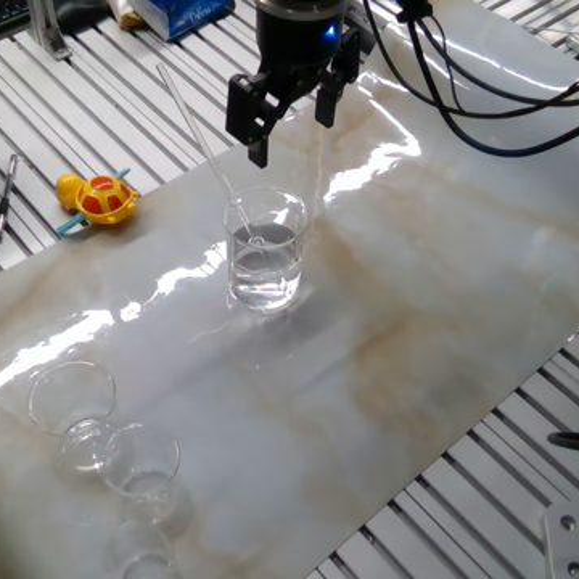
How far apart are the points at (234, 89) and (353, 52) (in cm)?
13.1
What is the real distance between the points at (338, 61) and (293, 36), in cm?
12.8
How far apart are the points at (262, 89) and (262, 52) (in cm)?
4.6
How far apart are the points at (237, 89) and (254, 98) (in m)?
0.02
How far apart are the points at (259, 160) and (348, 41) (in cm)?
13.7
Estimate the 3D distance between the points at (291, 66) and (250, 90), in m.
0.05
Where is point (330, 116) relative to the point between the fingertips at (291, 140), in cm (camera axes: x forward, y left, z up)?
0.3, -3.9, 2.5
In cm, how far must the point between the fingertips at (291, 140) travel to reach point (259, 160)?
5.0
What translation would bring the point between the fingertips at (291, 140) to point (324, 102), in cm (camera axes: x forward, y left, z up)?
-0.1, -3.2, 3.8
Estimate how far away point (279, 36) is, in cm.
61.5
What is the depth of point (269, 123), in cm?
68.0
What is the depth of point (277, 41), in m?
0.62
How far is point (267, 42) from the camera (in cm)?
62.9
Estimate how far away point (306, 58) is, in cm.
62.7
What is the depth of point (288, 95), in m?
0.67
